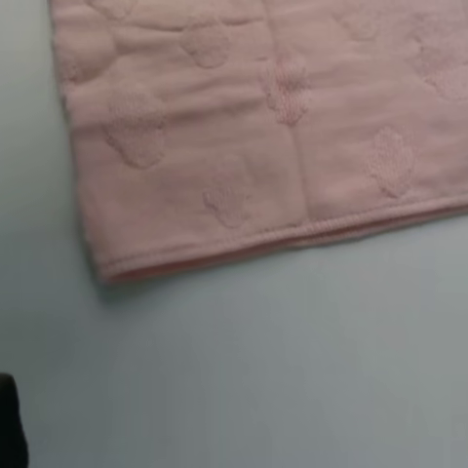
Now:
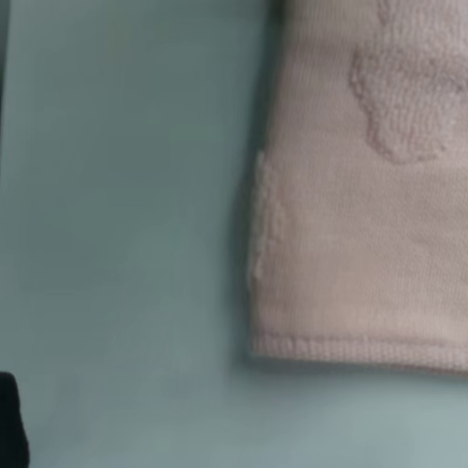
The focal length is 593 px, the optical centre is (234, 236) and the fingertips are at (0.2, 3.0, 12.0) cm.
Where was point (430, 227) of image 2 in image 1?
[169, 193]
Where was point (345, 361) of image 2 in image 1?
[144, 266]
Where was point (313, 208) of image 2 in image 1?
[106, 200]
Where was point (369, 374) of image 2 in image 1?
[172, 283]
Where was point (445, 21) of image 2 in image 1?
[139, 100]
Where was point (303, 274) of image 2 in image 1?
[109, 231]
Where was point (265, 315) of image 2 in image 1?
[97, 257]
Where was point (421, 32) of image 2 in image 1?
[129, 108]
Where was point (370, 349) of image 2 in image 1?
[155, 258]
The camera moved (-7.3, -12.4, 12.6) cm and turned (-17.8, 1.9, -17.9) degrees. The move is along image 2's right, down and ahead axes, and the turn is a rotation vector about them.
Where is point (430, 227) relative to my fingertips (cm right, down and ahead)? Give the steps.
Match in image 1: (169, 193)
Lens distortion: small
Without the rotation = (169, 193) rotated by (17.8, -1.9, 17.9) degrees = (191, -24)
Shift in y = -24 - 227 = -251 px
Pixels from centre = -24 - 236 = -260 px
Depth = (focal length * move down - pixels from centre * move ahead) / shift = (593 * (-12.4) - (-260) * 12.6) / (-251) = (-7353.2 - (-3276)) / (-251) = -4077.2 / (-251) = 16.2 cm
Right of the camera = (x - centre x) * depth / focal length = (430 - 234) * 16.2 / 593 = 5.4 cm
Down from the camera = (y - centre y) * depth / focal length = (227 - 236) * 16.2 / 593 = -0.2 cm
From the fingertips = (right, down, depth) - fingertips = (5.4, -0.2, 16.2) - (0.2, 3.0, 12.0) = (5.2, -3.2, 4.2) cm
Between the fingers? no
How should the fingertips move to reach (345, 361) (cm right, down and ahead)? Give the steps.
Match in image 1: (144, 266)
Lens distortion: small
Without the rotation = (144, 266) rotated by (17.8, -1.9, 17.9) degrees = (144, 47)
Shift in y = 47 - 361 = -314 px
Pixels from centre = 47 - 236 = -189 px
Depth = (focal length * move down - pixels from centre * move ahead) / shift = (593 * (-12.4) - (-189) * 12.6) / (-314) = (-7353.2 - (-2381.4)) / (-314) = -4971.8 / (-314) = 15.8 cm
Right of the camera = (x - centre x) * depth / focal length = (345 - 234) * 15.8 / 593 = 3.0 cm
Down from the camera = (y - centre y) * depth / focal length = (361 - 236) * 15.8 / 593 = 3.3 cm
From the fingertips = (right, down, depth) - fingertips = (3.0, 3.3, 15.8) - (0.2, 3.0, 12.0) = (2.8, 0.3, 3.8) cm
Between the fingers? no
